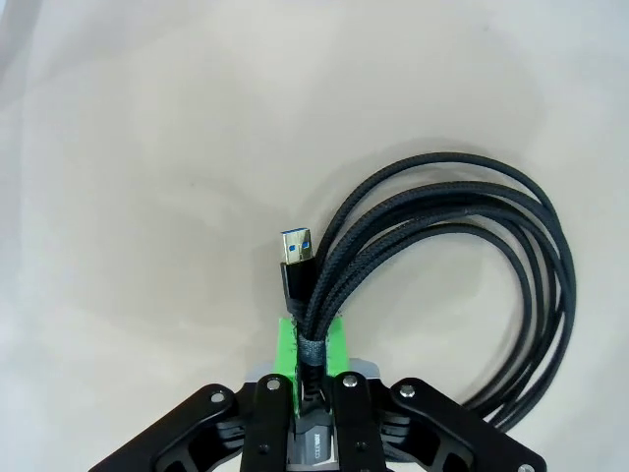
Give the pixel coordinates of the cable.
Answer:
(462, 211)

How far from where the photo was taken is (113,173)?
5.49 inches

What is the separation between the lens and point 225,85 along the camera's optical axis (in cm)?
13.4

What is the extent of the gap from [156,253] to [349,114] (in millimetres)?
103

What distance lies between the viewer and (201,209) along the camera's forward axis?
14.6cm

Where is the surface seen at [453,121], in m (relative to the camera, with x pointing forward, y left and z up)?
(0.142, -0.061, 0.053)

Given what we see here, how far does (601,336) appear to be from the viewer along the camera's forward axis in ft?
0.575

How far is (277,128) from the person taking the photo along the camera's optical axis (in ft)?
0.459

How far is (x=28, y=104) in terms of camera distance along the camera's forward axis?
0.419ft

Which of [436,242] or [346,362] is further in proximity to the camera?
[436,242]

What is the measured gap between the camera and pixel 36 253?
0.145 metres

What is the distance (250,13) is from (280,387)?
0.471ft

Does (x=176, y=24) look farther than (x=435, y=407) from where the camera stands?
Yes

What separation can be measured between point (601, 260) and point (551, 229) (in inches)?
2.31

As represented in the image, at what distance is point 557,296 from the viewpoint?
16.3 centimetres

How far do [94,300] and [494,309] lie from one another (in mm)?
201

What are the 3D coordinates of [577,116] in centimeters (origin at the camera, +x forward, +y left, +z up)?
(14.3, -13.9, 6.6)
